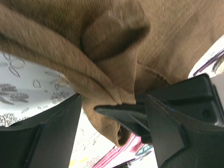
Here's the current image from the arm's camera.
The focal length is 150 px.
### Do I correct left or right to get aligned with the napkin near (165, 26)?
right

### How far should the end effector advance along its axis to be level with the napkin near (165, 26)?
around 2.3 inches

